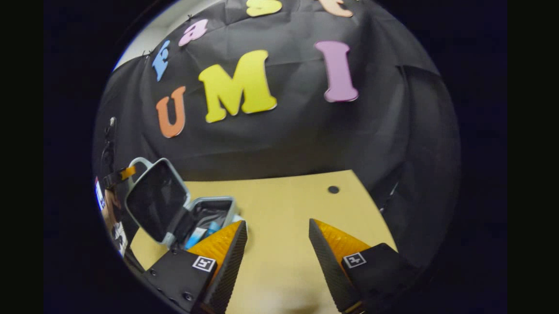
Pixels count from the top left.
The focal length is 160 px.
Prompt: Is point (358, 127) less than 270 mm away from where the picture was taken? Return JSON.
Response: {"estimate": false}

Prompt: Find the depth of point (365, 168). [millimeters] Return JSON.
Response: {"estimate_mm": 761}

Prompt: which one closer to camera, point (305, 267) or point (210, 129)? Return JSON.
Response: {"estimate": "point (305, 267)"}

